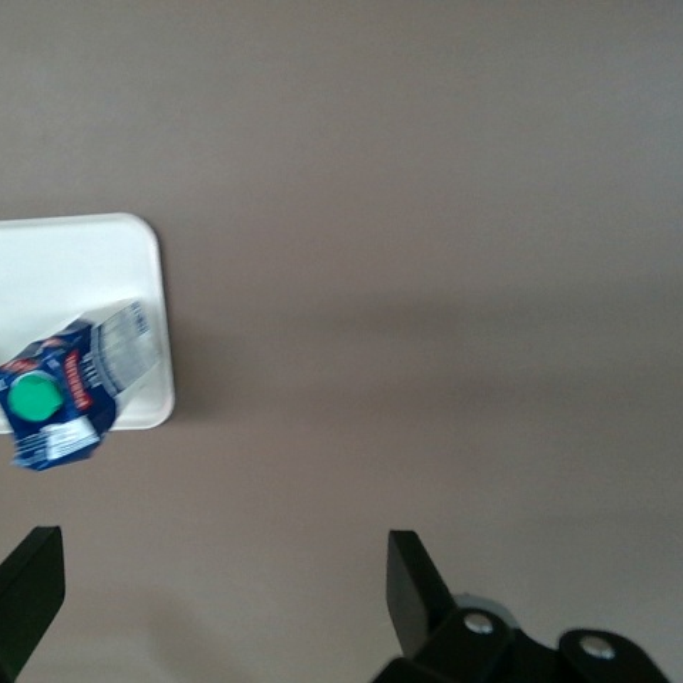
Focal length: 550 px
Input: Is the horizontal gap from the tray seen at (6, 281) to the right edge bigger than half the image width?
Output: yes
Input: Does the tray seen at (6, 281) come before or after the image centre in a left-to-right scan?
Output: before
